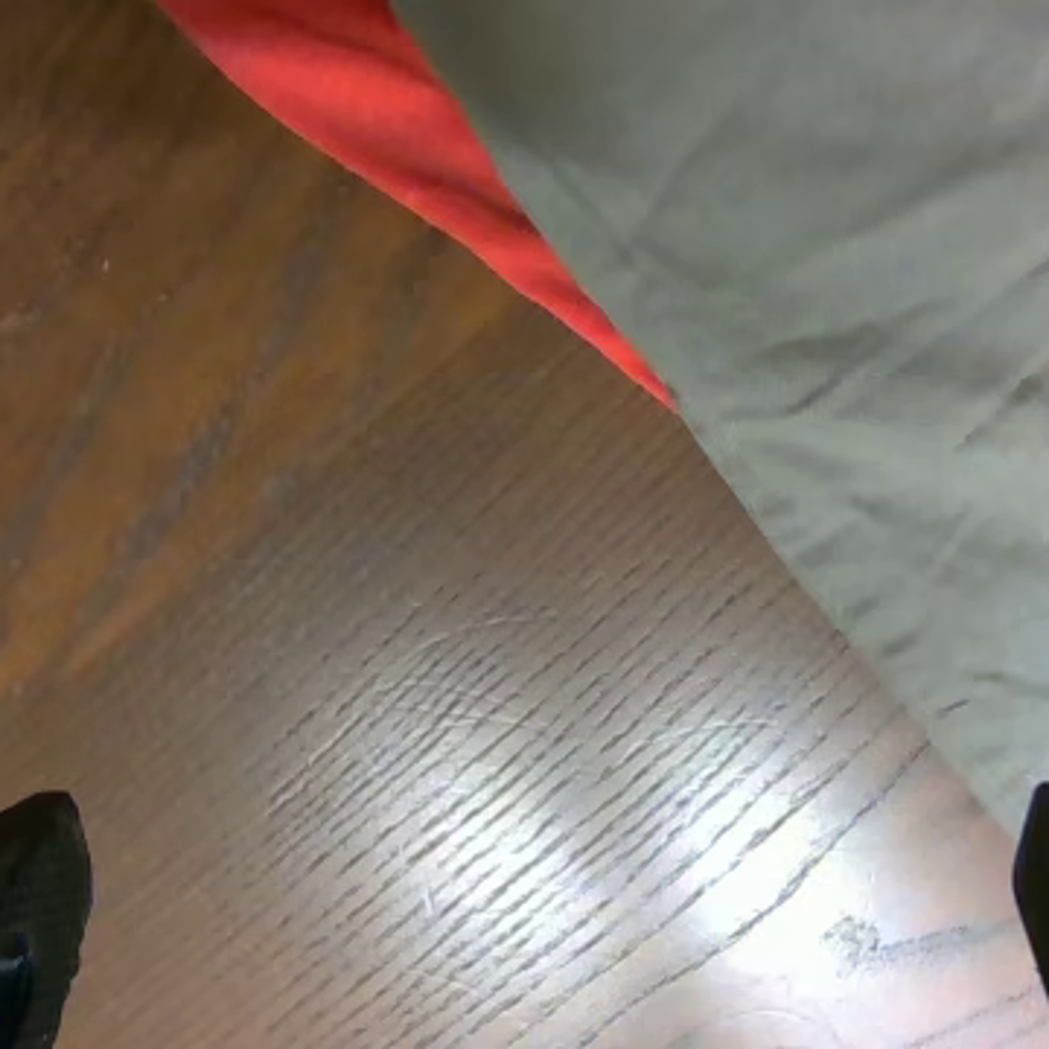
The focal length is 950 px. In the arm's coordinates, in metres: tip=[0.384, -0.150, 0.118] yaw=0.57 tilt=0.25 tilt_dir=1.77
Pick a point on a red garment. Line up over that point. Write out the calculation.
Red garment: at (316, 56)
Spot straight below the gripper: (496, 566)
Gap right in the picture ~ -0.035 m
Gap up in the picture ~ 0.104 m
Picture right, in the arm's axes = (cos(yaw), sin(yaw)) = (cos(0.57), sin(0.57)) = (0.842, 0.540)
Picture up, in the arm's axes = (-sin(yaw), cos(yaw)) = (-0.540, 0.842)
Move = gap right * picture right + gap up * picture up = -0.035 * (0.842, 0.540) + 0.104 * (-0.540, 0.842) = (-0.086, 0.069) m
New position = tip + move = (0.384, -0.150) + (-0.086, 0.069) = (0.298, -0.081) m
Distance to move = sqrt((-0.086)**2 + 0.069**2) = 0.110 m
Lined up already (within 0.02 m)? 0.110 >= 0.02, so no
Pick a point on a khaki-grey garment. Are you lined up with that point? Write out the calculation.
Khaki-grey garment: at (1030, 257)
Spot straight below the gripper: (496, 566)
Gap right in the picture ~ 0.109 m
Gap up in the picture ~ 0.068 m
Picture right, in the arm's axes = (cos(yaw), sin(yaw)) = (cos(0.57), sin(0.57)) = (0.842, 0.540)
Picture up, in the arm's axes = (-sin(yaw), cos(yaw)) = (-0.540, 0.842)
Move = gap right * picture right + gap up * picture up = 0.109 * (0.842, 0.540) + 0.068 * (-0.540, 0.842) = (0.055, 0.116) m
New position = tip + move = (0.384, -0.150) + (0.055, 0.116) = (0.439, -0.034) m
Distance to move = sqrt(0.055**2 + 0.116**2) = 0.128 m
Lined up (within 0.02 m)? 0.128 >= 0.02, so no
